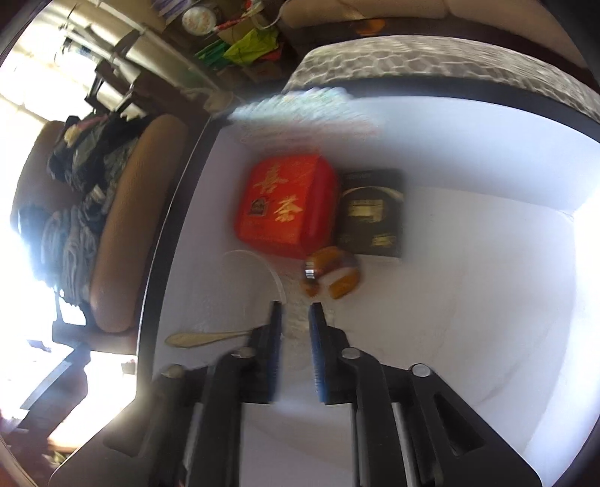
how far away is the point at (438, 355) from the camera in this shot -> 13 centimetres
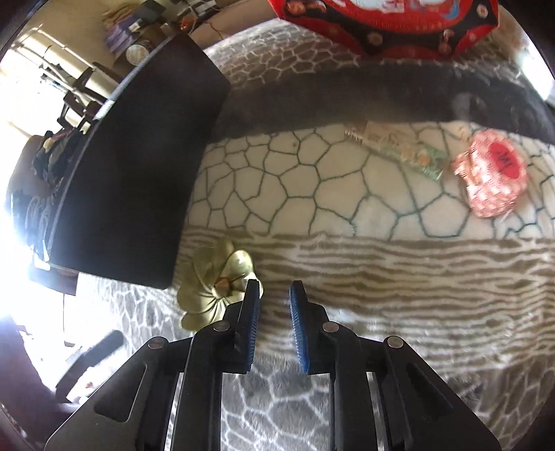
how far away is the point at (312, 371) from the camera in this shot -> 6 centimetres
